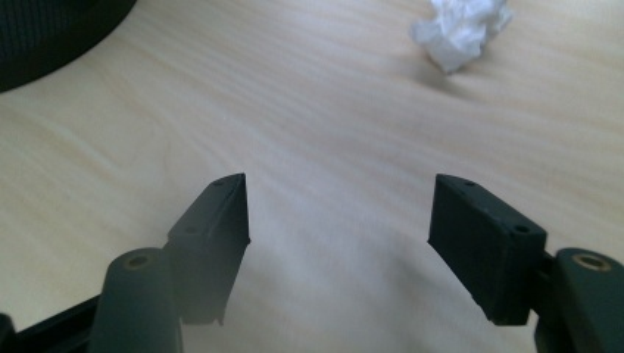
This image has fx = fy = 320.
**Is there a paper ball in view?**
Yes.

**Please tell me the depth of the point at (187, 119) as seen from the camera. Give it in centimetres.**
16.2cm.

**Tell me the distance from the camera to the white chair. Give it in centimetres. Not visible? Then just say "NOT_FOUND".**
NOT_FOUND

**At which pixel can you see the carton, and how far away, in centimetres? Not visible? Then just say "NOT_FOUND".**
NOT_FOUND

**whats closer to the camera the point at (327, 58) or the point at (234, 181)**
The point at (234, 181).

